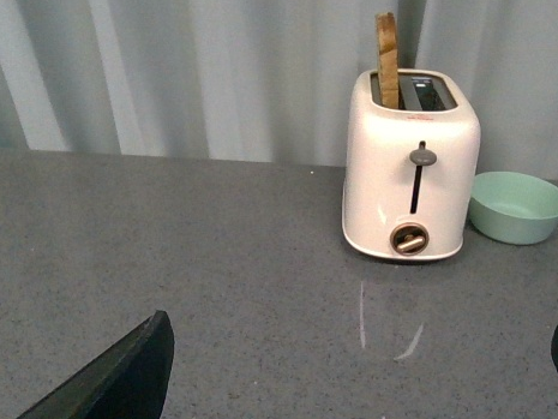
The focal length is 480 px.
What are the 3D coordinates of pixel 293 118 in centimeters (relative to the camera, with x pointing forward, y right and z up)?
(73.1, 2.3, 13.7)

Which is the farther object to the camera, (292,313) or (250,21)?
(250,21)

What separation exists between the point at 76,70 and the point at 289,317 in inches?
20.63

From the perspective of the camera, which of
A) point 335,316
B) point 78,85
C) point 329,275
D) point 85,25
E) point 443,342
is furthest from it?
point 78,85

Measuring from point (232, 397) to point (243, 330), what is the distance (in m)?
0.076

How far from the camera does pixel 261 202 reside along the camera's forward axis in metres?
0.659

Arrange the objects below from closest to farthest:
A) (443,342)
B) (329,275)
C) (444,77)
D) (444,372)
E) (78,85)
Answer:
(444,372)
(443,342)
(329,275)
(444,77)
(78,85)

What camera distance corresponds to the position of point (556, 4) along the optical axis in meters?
0.586

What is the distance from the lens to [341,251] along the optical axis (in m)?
0.548

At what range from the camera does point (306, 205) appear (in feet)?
2.129

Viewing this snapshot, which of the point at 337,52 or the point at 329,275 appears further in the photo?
the point at 337,52

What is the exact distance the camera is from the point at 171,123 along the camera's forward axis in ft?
2.523

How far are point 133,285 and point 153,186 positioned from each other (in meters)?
0.239

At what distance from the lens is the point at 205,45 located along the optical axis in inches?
26.74

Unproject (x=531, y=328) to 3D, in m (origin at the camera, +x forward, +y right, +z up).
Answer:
(0.428, 0.238, -0.112)

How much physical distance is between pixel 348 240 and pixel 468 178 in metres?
0.143

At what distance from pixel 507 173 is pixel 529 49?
0.543 feet

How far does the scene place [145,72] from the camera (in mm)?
714

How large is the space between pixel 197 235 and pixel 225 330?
17.3cm

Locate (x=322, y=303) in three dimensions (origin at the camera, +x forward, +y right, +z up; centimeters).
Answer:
(46.9, 4.3, -9.3)

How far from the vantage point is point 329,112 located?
0.699 metres

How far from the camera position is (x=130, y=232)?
1.962ft

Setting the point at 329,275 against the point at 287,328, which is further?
the point at 329,275
